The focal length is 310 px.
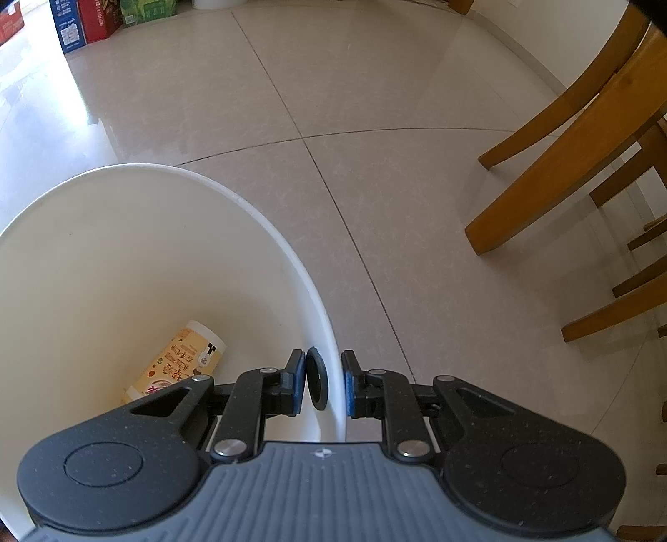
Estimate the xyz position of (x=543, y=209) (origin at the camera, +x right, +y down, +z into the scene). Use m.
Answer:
(0.357, -0.122, 0.410)

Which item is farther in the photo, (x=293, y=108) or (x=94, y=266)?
(x=293, y=108)

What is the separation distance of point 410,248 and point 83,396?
489 millimetres

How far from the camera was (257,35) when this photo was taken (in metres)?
0.690

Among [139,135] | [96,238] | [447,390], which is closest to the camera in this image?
[447,390]

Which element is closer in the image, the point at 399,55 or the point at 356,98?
the point at 356,98

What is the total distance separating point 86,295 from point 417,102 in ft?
2.657

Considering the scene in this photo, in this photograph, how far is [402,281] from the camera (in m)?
0.483

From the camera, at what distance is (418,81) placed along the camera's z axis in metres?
0.735

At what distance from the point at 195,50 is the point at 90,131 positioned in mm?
376

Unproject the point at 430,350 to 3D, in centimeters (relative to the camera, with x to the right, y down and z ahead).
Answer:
(15.6, 9.9, 44.5)

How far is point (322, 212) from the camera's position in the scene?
50.0cm

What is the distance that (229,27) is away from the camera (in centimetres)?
69.5

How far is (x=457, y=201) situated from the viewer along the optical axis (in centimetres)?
57.7

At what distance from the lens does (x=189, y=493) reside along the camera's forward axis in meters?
0.043

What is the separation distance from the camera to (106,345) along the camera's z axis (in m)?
0.197

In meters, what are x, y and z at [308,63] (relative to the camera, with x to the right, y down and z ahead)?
(-0.044, -0.572, 0.663)

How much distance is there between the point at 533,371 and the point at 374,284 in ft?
1.148

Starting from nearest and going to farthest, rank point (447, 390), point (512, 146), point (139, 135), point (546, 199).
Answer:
point (447, 390)
point (546, 199)
point (139, 135)
point (512, 146)

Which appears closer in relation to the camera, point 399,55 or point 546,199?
point 546,199

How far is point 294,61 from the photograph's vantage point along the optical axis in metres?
0.656

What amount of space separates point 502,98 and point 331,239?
940 mm

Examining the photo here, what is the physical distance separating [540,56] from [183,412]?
205.4 centimetres
